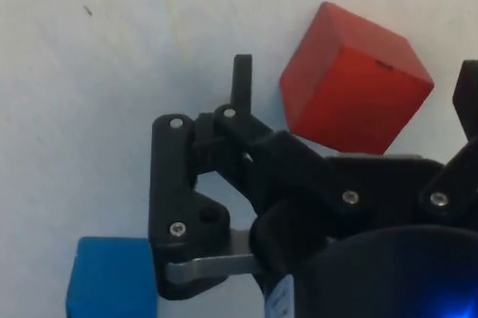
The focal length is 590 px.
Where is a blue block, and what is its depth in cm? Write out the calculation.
Position in the image: (110, 305)
Opposite edges: (67, 295), (156, 297)
Size in the image = √((156 − 67)² + (297 − 295)²) = 89 px
Physical size ≈ 4.8 cm
Depth = focal length × physical size ÷ size in the image = 590 × 4.8 ÷ 89 = 31.8 cm
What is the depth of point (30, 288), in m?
0.38
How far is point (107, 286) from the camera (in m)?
0.33
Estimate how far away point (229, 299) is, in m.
0.41
